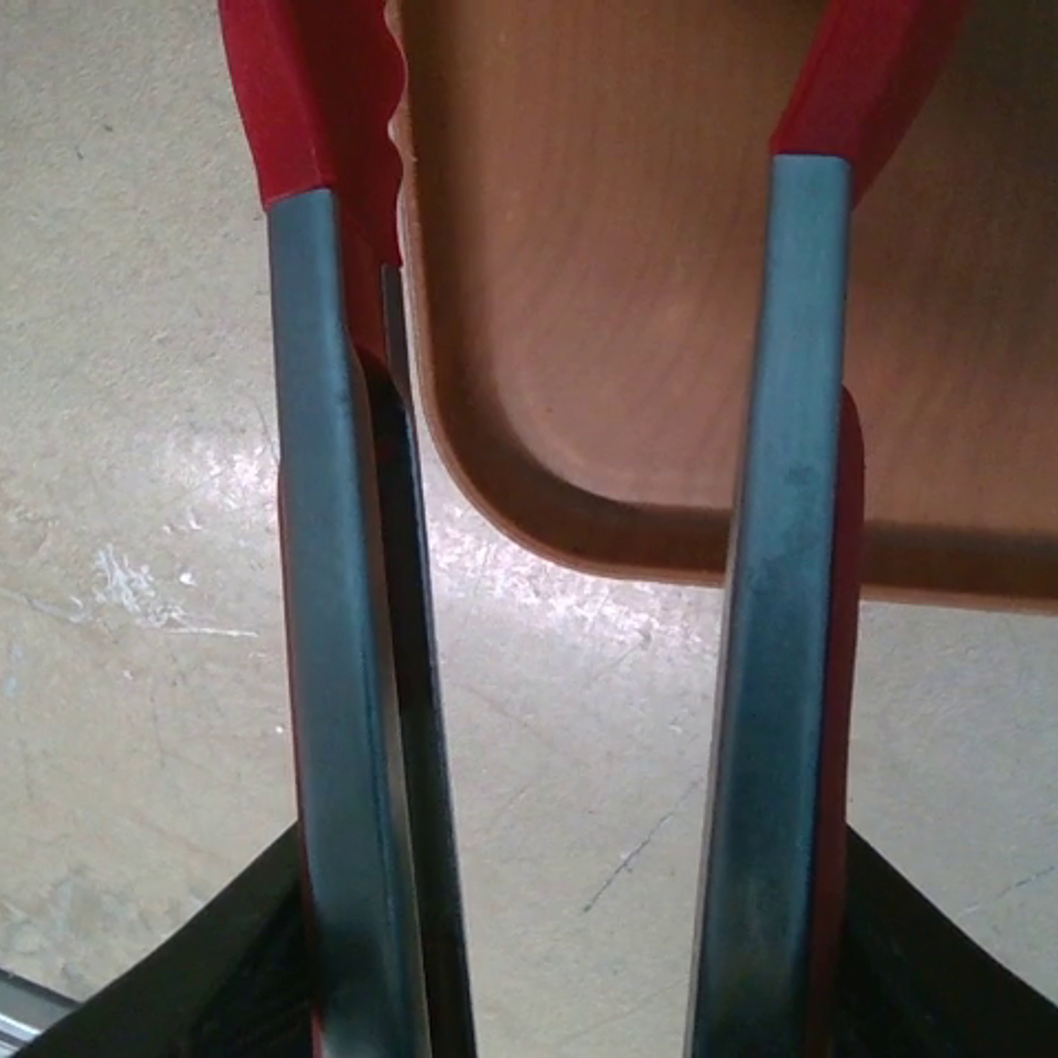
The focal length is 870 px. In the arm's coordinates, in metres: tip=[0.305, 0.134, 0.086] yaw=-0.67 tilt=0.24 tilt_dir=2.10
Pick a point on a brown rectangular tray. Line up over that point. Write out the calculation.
Brown rectangular tray: at (1054, 309)
Going straight down, the gripper lands at: (650, 567)
Offset right in the image ≈ 0.060 m
Offset up in the image ≈ 0.045 m
Image right, in the arm's axes = (cos(yaw), sin(yaw)) = (cos(-0.67), sin(-0.67)) = (0.784, -0.621)
Image up, in the arm's axes = (-sin(yaw), cos(yaw)) = (0.621, 0.784)
Move = offset right · image right + offset up · image up = 0.060 · (0.784, -0.621) + 0.045 · (0.621, 0.784) = (0.075, -0.002) m
Goal = tip + move = (0.305, 0.134) + (0.075, -0.002) = (0.380, 0.132) m
Length of the move = √(0.075² + (-0.002)²) = 0.075 m
Lined up before the move (within 0.02 m)? 0.075 ≥ 0.02, so no
